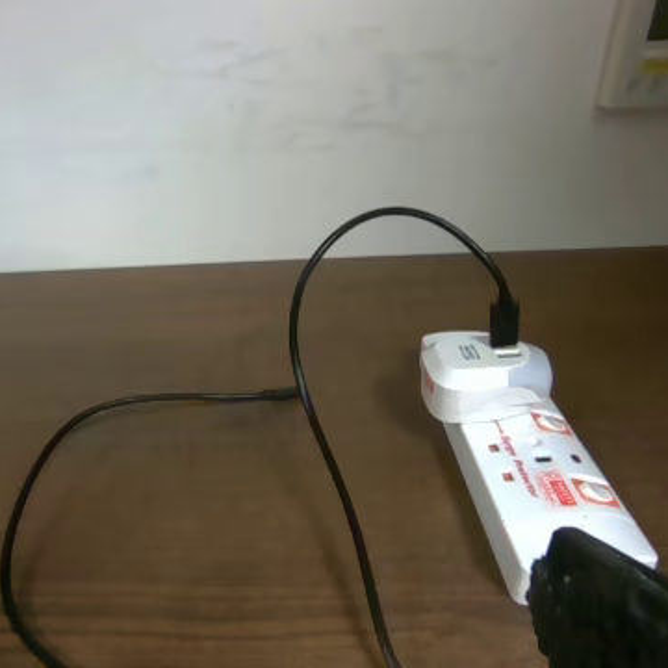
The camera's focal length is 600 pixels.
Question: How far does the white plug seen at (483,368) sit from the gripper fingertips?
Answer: 27.6 cm

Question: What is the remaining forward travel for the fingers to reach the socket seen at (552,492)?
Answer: 16.6 cm

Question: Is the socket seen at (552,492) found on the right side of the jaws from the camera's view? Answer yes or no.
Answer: Yes

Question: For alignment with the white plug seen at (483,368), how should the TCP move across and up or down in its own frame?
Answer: Right by 12.5 cm and down by 8.8 cm

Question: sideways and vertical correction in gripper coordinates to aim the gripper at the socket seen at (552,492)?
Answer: Right by 14.4 cm and down by 12.4 cm

